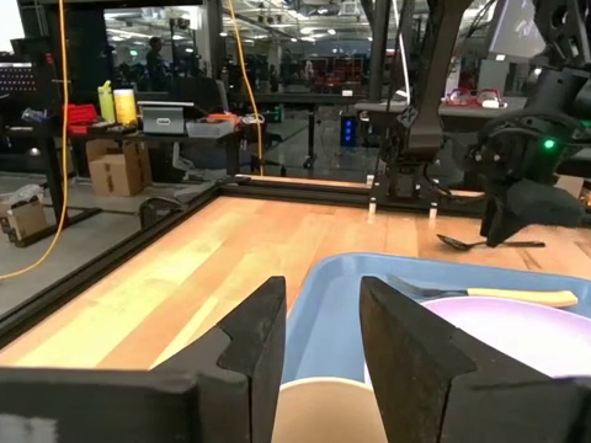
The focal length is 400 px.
### Please compare the point at (x=557, y=128) and the cup at (x=318, y=416) and say which is nearer to the camera.
It looks like the cup at (x=318, y=416) is nearer.

### Please compare the point at (x=430, y=409) and the point at (x=225, y=68) and say which is nearer to the camera.
It looks like the point at (x=430, y=409) is nearer.

### Please compare the point at (x=286, y=78) and the point at (x=179, y=214) and say which is nearer to the camera.
It looks like the point at (x=179, y=214) is nearer.

